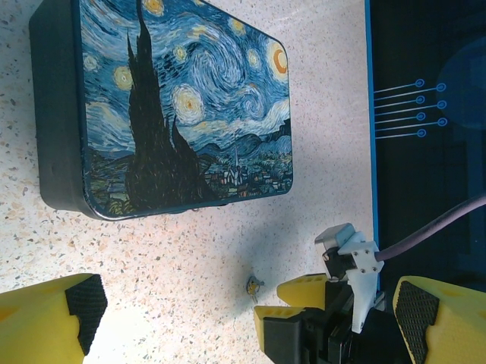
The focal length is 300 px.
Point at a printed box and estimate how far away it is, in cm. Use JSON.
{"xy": [174, 106], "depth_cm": 16.5}
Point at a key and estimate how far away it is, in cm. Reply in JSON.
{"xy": [253, 285], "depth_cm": 32.7}
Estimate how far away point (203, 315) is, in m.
0.273
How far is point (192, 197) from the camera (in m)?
0.173
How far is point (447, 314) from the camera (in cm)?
6.9
